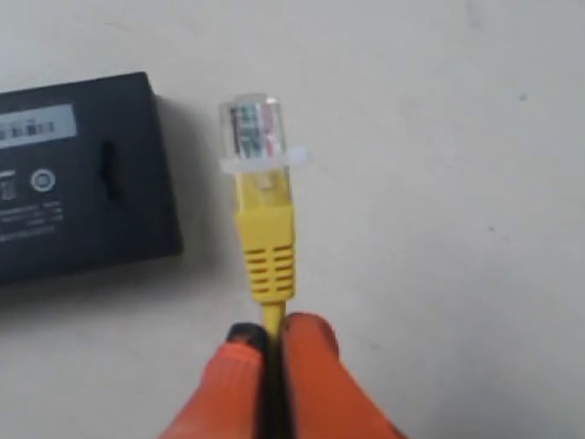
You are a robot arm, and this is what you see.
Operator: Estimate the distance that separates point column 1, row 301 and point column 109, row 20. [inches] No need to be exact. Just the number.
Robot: 4
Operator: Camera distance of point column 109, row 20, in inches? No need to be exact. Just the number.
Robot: 7
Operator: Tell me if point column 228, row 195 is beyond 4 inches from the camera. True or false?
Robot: True.
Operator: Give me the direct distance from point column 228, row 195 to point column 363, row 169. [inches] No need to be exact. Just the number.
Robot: 2
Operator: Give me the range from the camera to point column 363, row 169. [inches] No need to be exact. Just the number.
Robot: 8
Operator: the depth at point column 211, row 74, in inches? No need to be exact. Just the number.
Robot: 8
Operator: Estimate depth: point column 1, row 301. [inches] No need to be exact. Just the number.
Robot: 7
